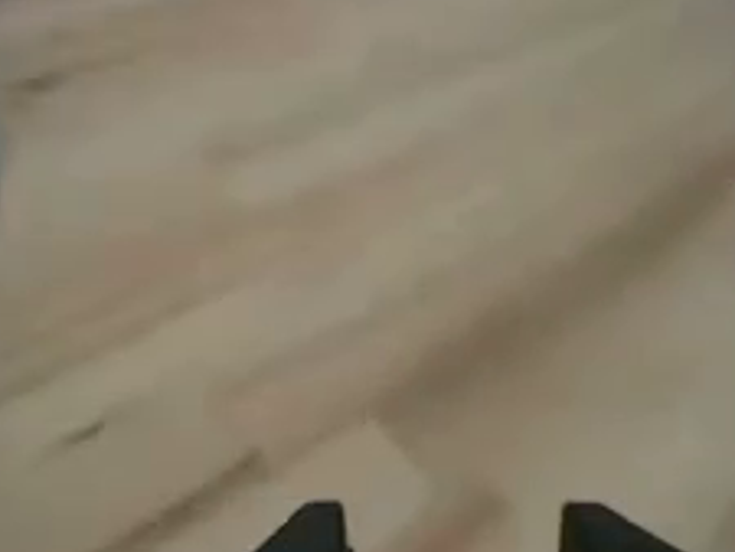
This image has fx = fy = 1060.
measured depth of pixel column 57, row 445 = 342mm.
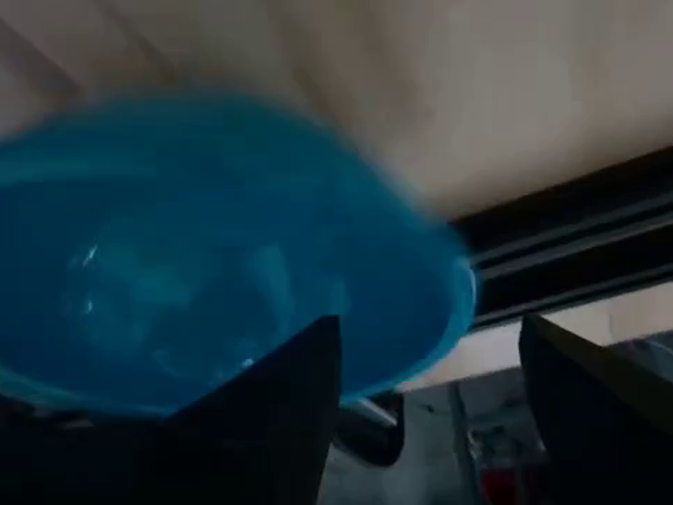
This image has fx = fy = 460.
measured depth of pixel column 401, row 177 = 176mm.
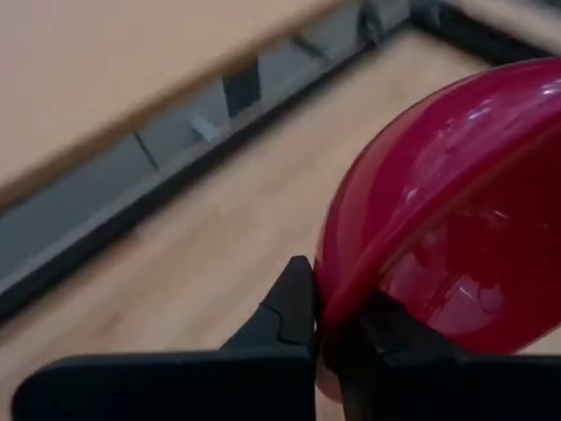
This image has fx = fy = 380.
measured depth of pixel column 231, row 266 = 379mm.
